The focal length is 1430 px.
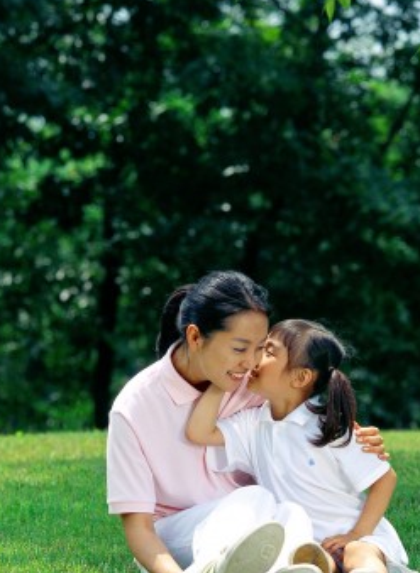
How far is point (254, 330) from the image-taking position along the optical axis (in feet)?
19.2

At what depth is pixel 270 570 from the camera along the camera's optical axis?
540 cm

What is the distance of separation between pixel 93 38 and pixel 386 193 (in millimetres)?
5422

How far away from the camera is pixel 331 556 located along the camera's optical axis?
585 cm

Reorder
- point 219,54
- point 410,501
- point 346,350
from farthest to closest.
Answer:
1. point 219,54
2. point 410,501
3. point 346,350

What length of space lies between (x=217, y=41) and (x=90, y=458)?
11281mm

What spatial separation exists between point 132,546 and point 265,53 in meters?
15.5

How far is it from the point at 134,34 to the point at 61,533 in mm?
15759

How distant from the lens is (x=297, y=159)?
70.7ft

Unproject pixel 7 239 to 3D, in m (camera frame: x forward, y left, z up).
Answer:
(23.55, 3.32, 0.78)

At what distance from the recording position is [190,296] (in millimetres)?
6064

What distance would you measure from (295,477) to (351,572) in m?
0.58

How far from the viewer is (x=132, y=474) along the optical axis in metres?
6.07

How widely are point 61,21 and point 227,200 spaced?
3734mm

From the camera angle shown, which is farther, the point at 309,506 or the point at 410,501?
the point at 410,501

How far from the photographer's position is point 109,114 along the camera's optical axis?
22.7m

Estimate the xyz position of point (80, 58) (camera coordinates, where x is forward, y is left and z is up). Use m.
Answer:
(22.00, 1.99, 3.51)

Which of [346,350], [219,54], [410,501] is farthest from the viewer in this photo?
[219,54]

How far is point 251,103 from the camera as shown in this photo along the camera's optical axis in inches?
860

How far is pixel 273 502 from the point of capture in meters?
5.77

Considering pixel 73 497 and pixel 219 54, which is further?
pixel 219 54

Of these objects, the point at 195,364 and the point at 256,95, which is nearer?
the point at 195,364

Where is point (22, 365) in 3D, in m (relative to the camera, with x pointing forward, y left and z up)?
(24.70, 3.21, -1.37)
